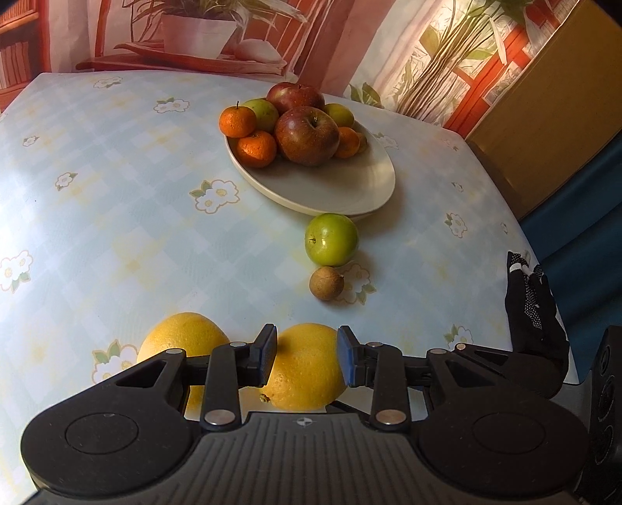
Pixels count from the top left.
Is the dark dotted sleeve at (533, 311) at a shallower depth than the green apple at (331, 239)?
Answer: no
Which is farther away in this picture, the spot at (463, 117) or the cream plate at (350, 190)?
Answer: spot at (463, 117)
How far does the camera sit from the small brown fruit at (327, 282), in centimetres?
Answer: 22.2
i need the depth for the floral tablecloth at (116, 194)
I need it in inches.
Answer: 8.7
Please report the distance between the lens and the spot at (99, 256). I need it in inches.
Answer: 7.6
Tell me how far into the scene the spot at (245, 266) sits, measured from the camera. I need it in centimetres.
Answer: 23.3
